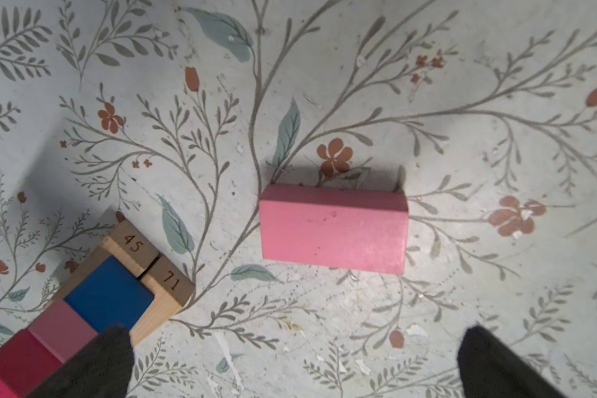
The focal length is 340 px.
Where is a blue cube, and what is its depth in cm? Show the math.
Position in the image: (111, 298)
Opposite edges: (87, 276), (135, 323)
Size in the image = √((135 - 87)² + (323 - 276)²) = 67 px
Actual size ≈ 3.0 cm
Depth = focal length · actual size / size in the image = 340 · 3.0 / 67 = 15.2 cm
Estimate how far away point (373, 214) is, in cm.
13.3
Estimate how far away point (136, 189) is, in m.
0.170
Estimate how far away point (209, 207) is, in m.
0.165
